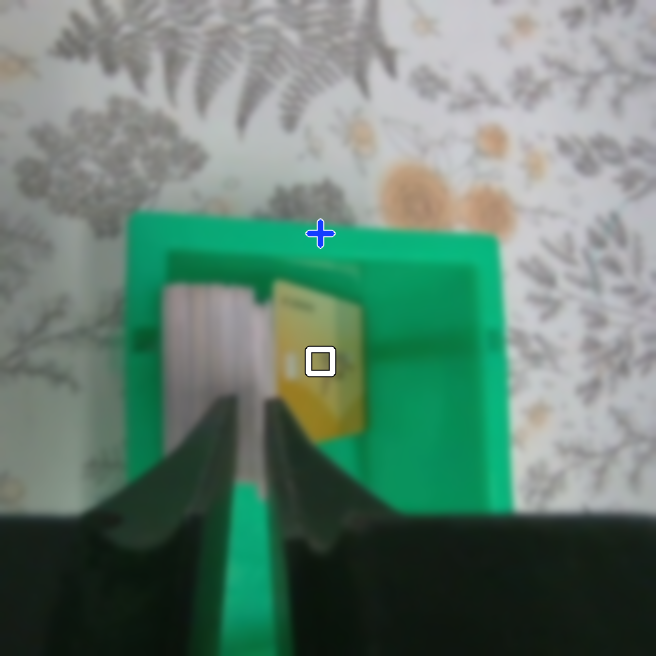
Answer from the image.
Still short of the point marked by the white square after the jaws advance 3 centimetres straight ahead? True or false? True
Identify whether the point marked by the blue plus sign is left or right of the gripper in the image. Going by the photo, right.
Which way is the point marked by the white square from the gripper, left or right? Easy: right.
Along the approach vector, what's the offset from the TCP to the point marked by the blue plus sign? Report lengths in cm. 5.3 centimetres ahead.
